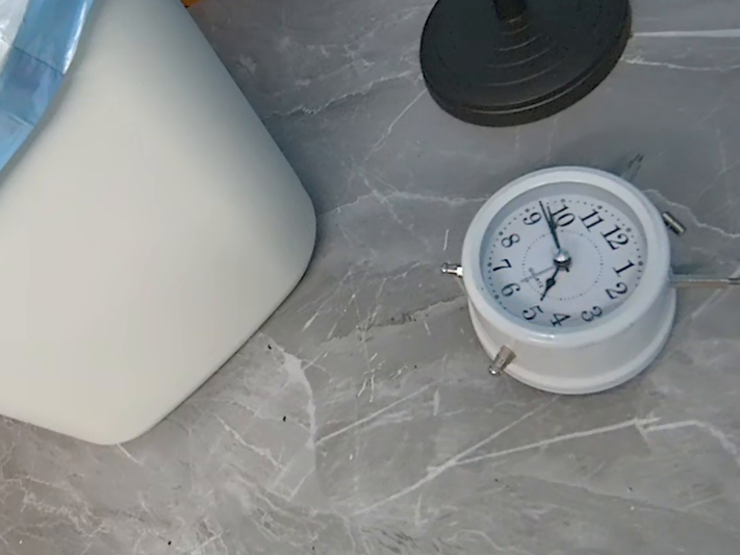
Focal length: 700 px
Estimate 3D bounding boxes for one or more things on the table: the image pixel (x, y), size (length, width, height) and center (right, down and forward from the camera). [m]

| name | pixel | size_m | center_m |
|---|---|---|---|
| white alarm clock | [565, 272] | [0.083, 0.077, 0.051] | [0.086, 0.002, 0.322] |

